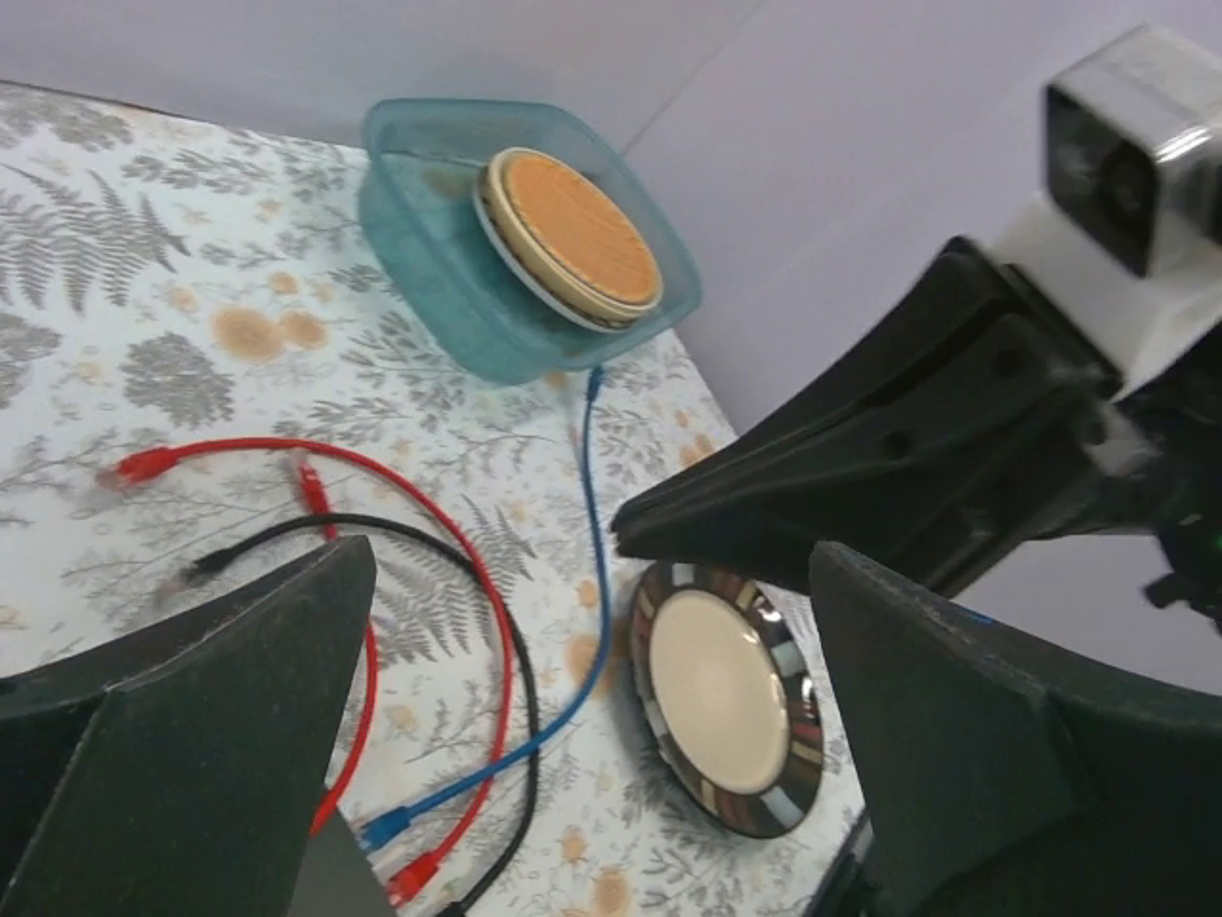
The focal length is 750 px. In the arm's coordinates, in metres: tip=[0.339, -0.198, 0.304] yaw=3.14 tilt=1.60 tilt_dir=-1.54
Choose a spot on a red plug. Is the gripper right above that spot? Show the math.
Red plug: pixel (149, 463)
Spot straight below the gripper: (146, 852)
Gap right in the picture ≈ -0.068 m
Gap up in the picture ≈ 0.169 m
Picture right, in the arm's axes = (cos(yaw), sin(yaw)) = (cos(3.14), sin(3.14)) = (-1.000, 0.002)
Picture up, in the arm's axes = (-sin(yaw), cos(yaw)) = (-0.002, -1.000)
Move = gap right · picture right + gap up · picture up = -0.068 · (-1.000, 0.002) + 0.169 · (-0.002, -1.000) = (0.068, -0.169) m
Goal = tip + move = (0.339, -0.198) + (0.068, -0.169) = (0.407, -0.367) m
Length of the move = √(0.068² + (-0.169)²) = 0.182 m
Lined up (within 0.02 m)? 0.182 ≥ 0.02, so no
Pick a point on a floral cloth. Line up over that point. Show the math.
Floral cloth: pixel (197, 291)
Spot straight below the gripper: (146, 852)
Gap right in the picture ≈ -0.091 m, ignoring height (the point only appears right of the landing spot because of the viewpoint)
Gap up in the picture ≈ 0.298 m
Picture right, in the arm's axes = (cos(yaw), sin(yaw)) = (cos(3.14), sin(3.14)) = (-1.000, 0.002)
Picture up, in the arm's axes = (-sin(yaw), cos(yaw)) = (-0.002, -1.000)
Move = gap right · picture right + gap up · picture up = -0.091 · (-1.000, 0.002) + 0.298 · (-0.002, -1.000) = (0.090, -0.298) m
Goal = tip + move = (0.339, -0.198) + (0.090, -0.298) = (0.429, -0.496) m
Length of the move = √(0.090² + (-0.298)²) = 0.311 m
Lined up before the move (within 0.02 m)? 0.311 ≥ 0.02, so no
